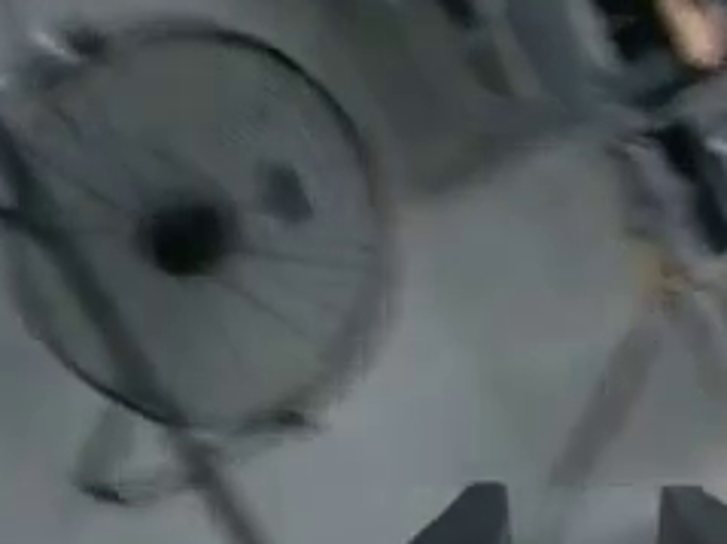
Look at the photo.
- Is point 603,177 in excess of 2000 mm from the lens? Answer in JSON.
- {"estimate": true}
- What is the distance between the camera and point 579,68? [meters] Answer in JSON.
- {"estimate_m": 2.592}
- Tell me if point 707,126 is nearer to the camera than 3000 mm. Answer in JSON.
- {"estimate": false}
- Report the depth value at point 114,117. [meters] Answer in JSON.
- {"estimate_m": 1.402}
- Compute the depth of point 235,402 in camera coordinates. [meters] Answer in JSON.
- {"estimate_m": 1.463}
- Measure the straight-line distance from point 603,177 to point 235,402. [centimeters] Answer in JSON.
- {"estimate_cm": 279.6}
